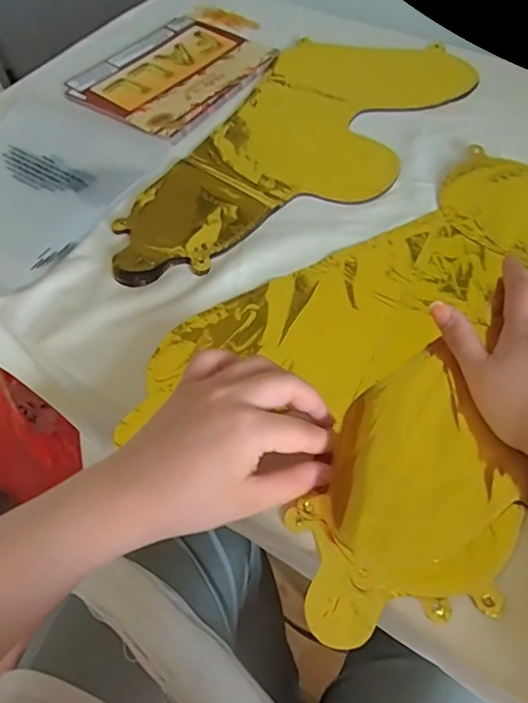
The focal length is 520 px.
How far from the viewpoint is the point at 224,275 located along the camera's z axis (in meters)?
0.432

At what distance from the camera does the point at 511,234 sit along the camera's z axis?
0.432 metres

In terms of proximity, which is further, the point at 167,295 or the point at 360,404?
the point at 167,295

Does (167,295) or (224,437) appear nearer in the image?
(224,437)

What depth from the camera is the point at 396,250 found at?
1.425 ft

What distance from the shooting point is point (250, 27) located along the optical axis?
0.647 metres

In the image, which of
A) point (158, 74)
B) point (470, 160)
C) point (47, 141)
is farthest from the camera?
point (158, 74)

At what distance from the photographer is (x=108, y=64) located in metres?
0.604

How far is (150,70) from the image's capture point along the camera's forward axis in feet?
1.962

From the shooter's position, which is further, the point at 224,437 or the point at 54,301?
the point at 54,301

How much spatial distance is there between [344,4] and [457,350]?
0.962 m

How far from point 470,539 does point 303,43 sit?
0.558 metres

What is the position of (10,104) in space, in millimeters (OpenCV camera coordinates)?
(-278, -271, 571)

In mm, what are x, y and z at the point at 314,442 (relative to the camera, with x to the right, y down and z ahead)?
(30, 55, 313)

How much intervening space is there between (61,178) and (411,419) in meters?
0.401

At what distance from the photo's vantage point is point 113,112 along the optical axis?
55.3cm

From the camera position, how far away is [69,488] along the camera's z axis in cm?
30.2

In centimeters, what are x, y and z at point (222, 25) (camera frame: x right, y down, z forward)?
(-5.1, -40.6, 65.1)

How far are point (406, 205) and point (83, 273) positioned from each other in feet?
0.936

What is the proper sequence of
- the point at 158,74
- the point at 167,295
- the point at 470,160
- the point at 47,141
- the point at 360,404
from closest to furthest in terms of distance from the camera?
the point at 360,404 < the point at 167,295 < the point at 470,160 < the point at 47,141 < the point at 158,74

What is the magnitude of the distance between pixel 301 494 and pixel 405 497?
0.063 metres

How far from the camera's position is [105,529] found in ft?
0.942

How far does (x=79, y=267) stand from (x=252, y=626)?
44.8 centimetres
